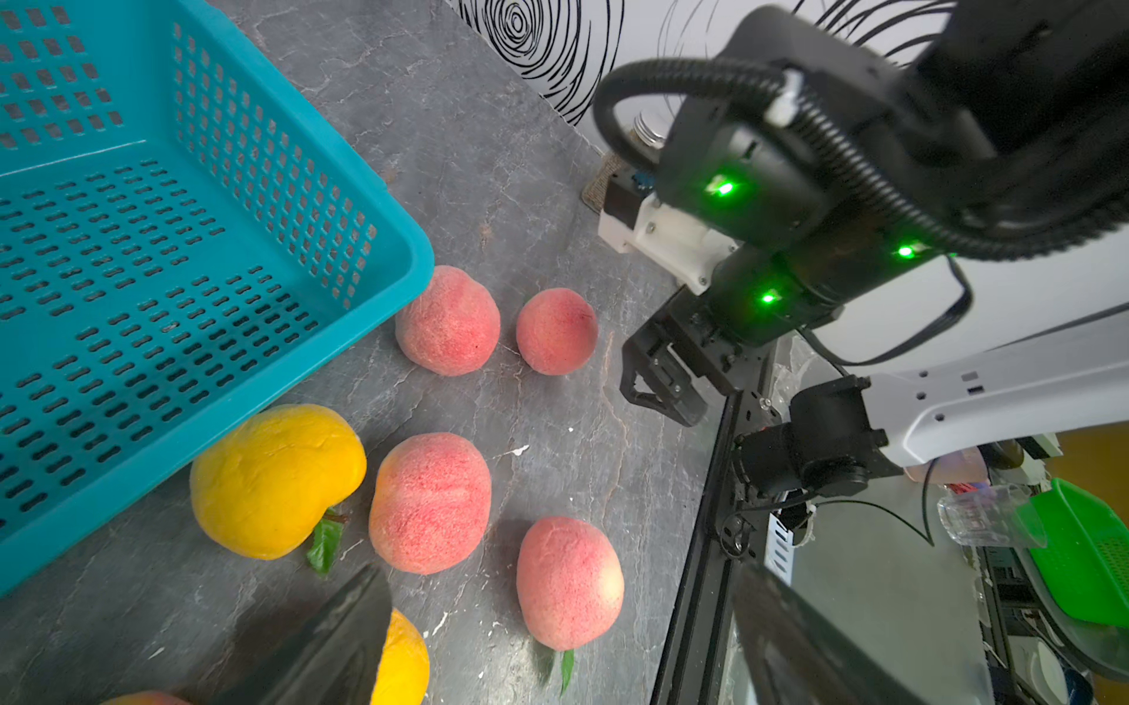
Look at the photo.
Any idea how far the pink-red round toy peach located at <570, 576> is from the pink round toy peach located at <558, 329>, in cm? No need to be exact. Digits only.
17
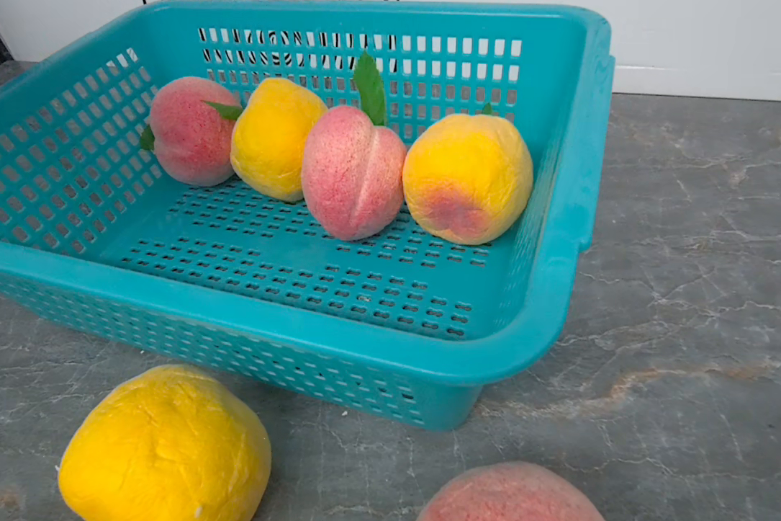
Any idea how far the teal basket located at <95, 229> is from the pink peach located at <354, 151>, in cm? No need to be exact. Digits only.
21
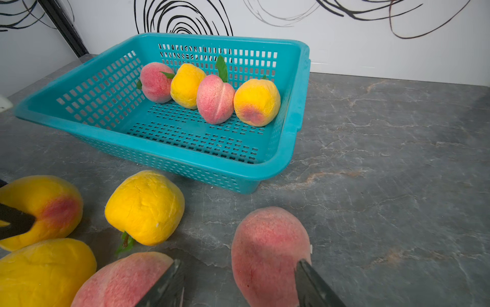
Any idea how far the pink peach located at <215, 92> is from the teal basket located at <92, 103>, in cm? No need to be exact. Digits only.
21
